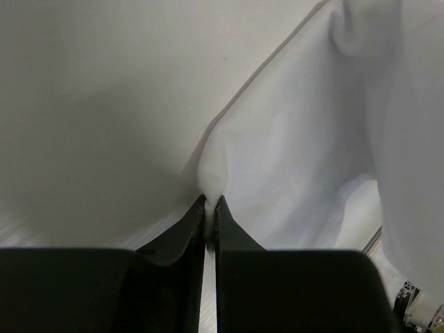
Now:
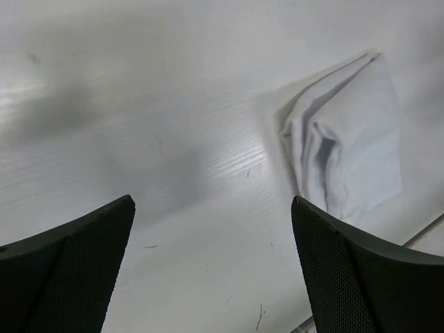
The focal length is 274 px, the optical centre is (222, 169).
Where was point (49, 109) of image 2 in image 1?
out of view
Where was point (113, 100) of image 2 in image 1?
out of view
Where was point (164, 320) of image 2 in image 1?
out of view
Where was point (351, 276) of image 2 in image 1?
on the gripper
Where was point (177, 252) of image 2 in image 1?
out of view
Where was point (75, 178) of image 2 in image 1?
out of view
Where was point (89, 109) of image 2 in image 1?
out of view
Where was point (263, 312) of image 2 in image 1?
out of view
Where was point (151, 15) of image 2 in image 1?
out of view
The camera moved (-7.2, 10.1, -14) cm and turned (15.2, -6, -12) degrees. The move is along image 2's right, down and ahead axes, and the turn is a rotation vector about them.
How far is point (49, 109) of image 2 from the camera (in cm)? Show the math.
Match in image 1: out of view, so can't triangulate
Depth by eye: about 18.6 cm
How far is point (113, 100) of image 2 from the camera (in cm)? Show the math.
Match in image 1: out of view, so can't triangulate
Depth by eye: about 20.3 cm
